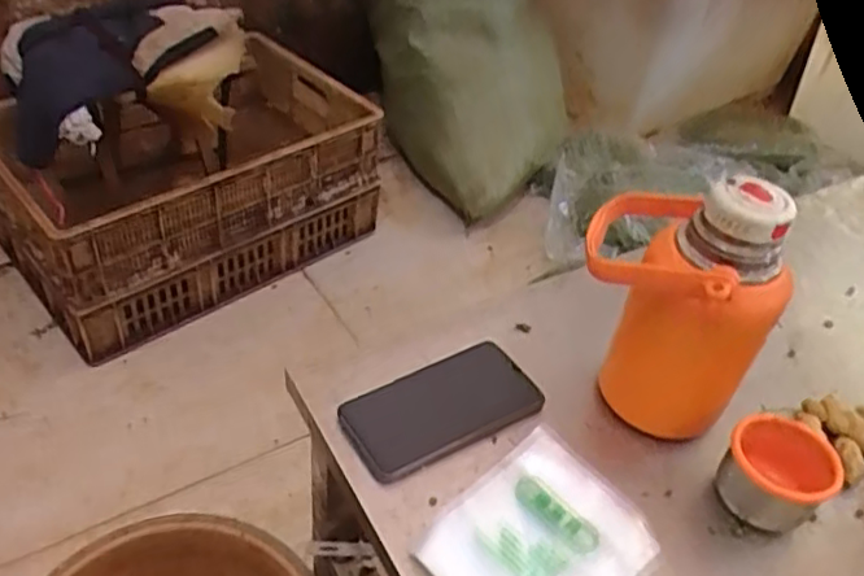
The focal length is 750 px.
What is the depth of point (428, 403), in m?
0.580
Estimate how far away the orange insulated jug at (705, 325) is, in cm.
55.7
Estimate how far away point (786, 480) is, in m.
0.499
